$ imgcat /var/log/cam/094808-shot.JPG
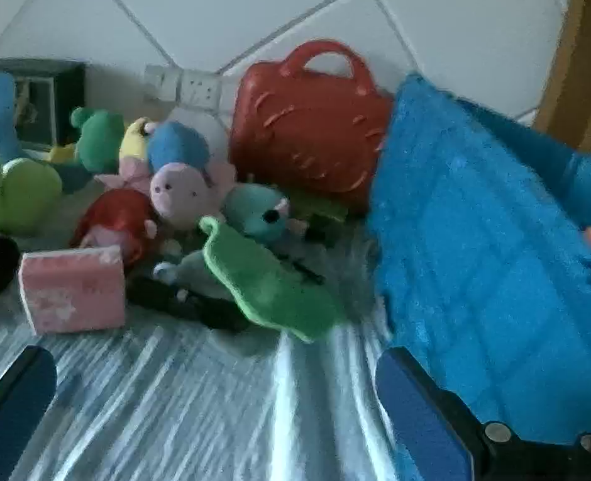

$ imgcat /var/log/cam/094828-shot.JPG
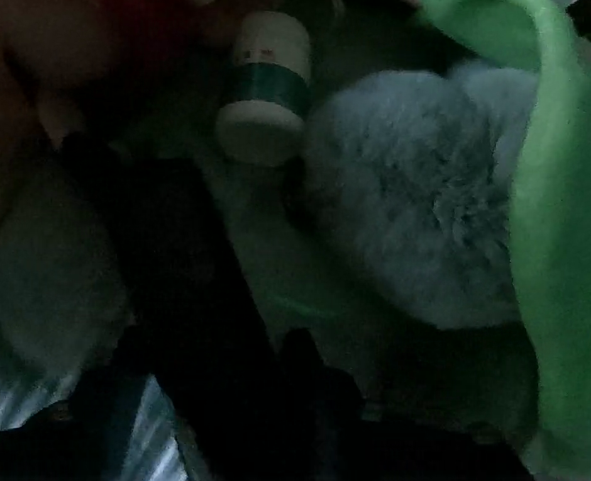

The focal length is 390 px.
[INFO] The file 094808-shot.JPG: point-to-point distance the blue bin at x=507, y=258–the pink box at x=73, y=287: 38.5 cm
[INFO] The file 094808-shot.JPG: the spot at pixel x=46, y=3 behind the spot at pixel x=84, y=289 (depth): 16.2 cm
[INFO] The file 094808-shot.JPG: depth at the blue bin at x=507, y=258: 21.8 cm
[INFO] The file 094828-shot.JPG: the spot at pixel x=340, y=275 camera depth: 14.5 cm
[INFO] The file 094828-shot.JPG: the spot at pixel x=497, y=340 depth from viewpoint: 14.7 cm
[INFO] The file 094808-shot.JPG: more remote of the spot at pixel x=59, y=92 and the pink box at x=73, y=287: The spot at pixel x=59, y=92
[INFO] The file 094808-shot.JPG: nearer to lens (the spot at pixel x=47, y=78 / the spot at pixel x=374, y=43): The spot at pixel x=47, y=78
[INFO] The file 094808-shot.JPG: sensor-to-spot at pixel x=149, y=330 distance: 40.9 cm
